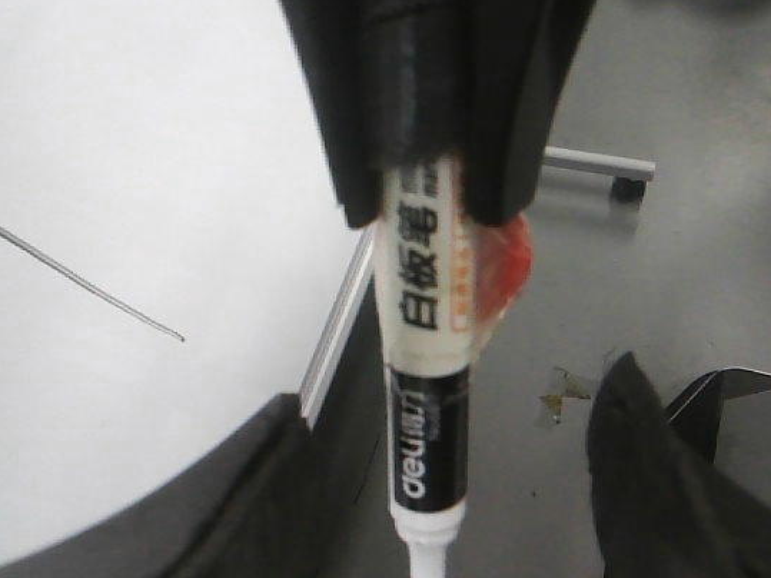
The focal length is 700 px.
I need the width of the small printed label at pixel (429, 408).
Approximately 12 mm
Which is nearer to us in this shot, the whiteboard or the small printed label at pixel (429, 408)?
The small printed label
Length of the straight line joining the small printed label at pixel (429, 408) and the whiteboard at pixel (162, 170)?
Approximately 291 mm
